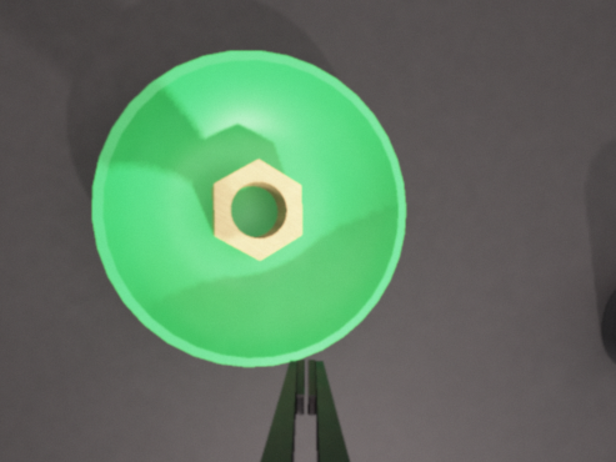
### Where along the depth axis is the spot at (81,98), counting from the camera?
5.7 inches.

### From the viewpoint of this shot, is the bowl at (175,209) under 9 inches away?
Yes

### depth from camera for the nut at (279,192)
5.8 inches, roughly.

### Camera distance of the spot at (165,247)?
Around 5.7 inches.

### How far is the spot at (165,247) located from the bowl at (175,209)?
About 0.6 inches apart.

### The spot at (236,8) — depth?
Depth: 6.3 inches.

